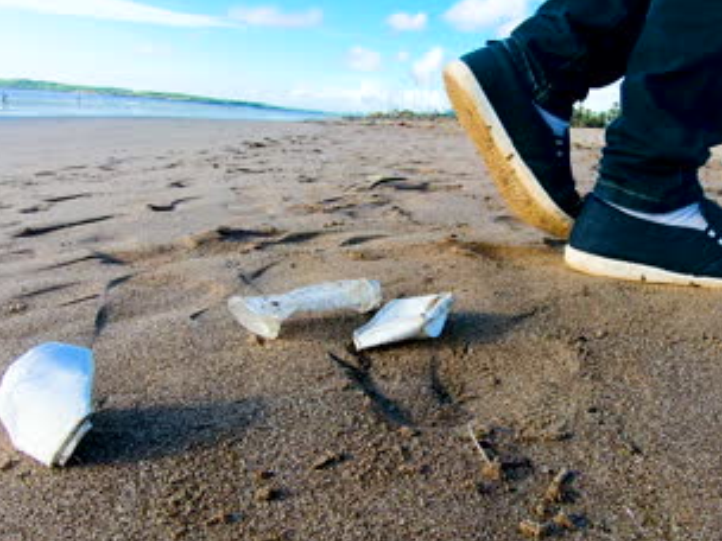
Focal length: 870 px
In this picture, how far from the camera is the rubber shoe sole at <668, 276>? around 90.3 cm
How long is the crushed plastic cup at <305, 302>, measured along its longest visible side? around 13.0 cm
what depth is the black sneaker at <689, 250> at around 90.1 cm
Given the white sock at <670, 217> and the crushed plastic cup at <305, 302>, return the one farther from the camera. the white sock
distance from the rubber shoe sole at <668, 276> to the white sock at <670, 217>? around 6.2 cm
